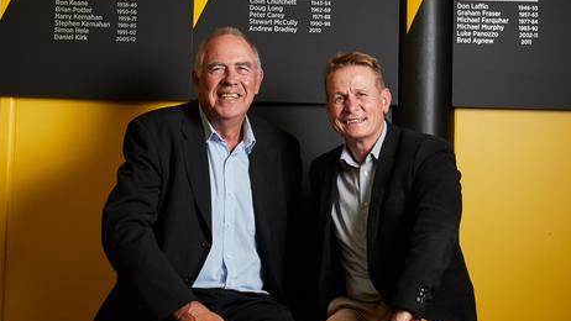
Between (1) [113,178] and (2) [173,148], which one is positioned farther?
(1) [113,178]

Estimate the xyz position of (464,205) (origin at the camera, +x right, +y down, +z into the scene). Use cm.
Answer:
(70, 18, 280)

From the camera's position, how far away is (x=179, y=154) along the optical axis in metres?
2.36

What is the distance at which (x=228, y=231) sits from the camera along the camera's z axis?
94.1 inches

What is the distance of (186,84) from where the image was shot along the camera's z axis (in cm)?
285

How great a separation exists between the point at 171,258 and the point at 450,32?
1.40 meters

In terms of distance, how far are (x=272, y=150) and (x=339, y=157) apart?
0.83 ft

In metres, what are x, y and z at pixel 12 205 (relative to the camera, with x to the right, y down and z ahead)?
(-1.09, 0.18, 2.89)

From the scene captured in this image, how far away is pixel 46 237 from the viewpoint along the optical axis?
289 centimetres

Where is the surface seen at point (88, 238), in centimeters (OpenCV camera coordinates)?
(-79, 31, 289)

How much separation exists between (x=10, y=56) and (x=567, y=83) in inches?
86.3

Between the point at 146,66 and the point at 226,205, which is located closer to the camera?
the point at 226,205

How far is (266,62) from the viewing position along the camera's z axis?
2843 millimetres

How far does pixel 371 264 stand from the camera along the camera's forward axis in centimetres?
222

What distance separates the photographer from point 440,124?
2805mm

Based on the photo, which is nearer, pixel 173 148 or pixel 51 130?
pixel 173 148

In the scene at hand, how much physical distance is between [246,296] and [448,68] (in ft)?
3.97

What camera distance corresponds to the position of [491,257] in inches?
110

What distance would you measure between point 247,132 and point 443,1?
38.1 inches

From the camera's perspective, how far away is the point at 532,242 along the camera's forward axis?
9.12 ft

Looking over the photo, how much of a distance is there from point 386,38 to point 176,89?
0.86m
